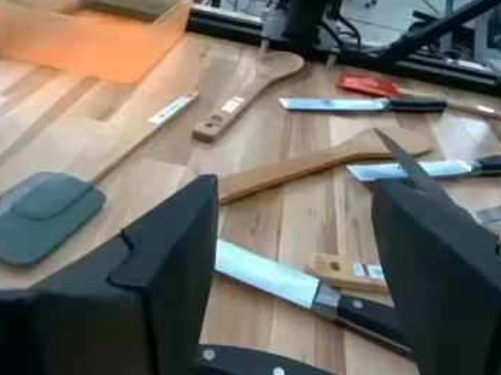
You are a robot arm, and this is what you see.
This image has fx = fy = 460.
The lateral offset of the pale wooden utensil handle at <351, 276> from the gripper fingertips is 5cm right.
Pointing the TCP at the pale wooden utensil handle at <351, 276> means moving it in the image down.
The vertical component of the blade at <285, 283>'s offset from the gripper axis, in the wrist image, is 14cm down.
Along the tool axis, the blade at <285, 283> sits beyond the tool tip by 15cm.
